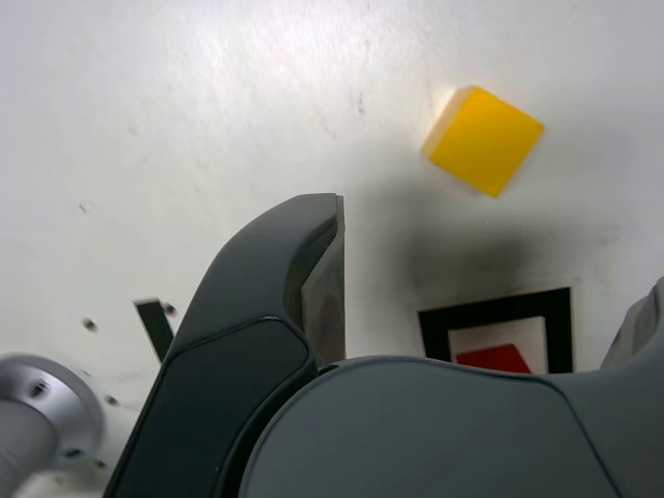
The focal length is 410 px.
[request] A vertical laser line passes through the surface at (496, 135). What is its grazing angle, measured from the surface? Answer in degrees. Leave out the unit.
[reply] 87
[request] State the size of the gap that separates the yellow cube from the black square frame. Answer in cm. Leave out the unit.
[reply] 8
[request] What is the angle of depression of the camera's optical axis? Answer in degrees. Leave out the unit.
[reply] 70
